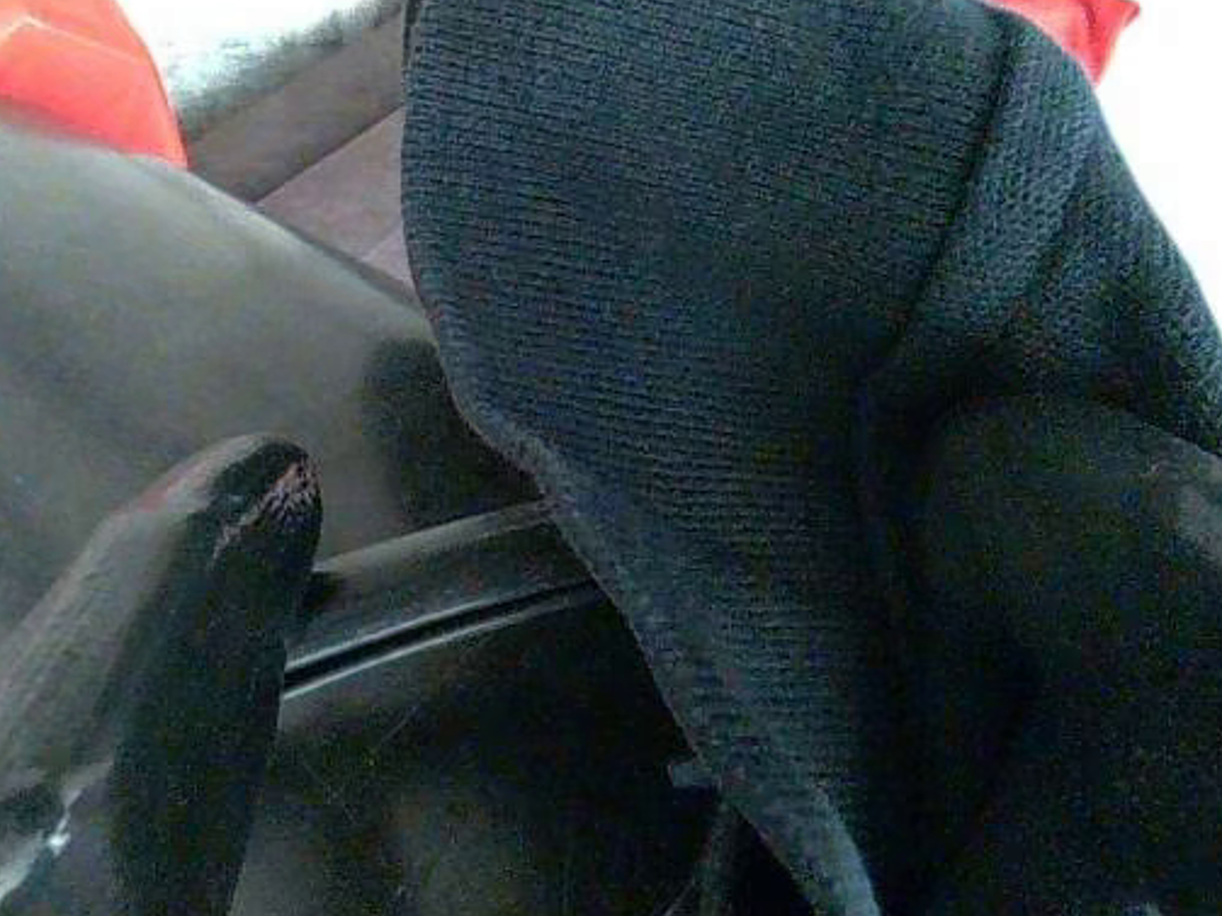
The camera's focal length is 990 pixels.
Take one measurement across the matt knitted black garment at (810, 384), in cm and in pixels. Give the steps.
Physical size ≈ 6.0 cm
Edge pixels: (534, 473), (1184, 265)
Size in pixels = √((1184 − 534)² + (473 − 265)²) = 682 px
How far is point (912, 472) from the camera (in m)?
0.100
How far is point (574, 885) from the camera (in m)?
0.091
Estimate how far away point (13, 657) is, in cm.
6.2
